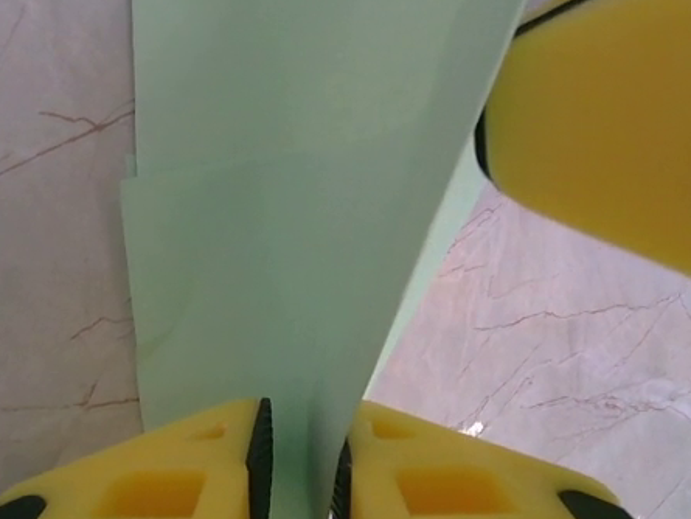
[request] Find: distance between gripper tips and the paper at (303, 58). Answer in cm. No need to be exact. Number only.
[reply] 6
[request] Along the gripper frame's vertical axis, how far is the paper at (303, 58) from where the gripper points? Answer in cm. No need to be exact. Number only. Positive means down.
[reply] -5
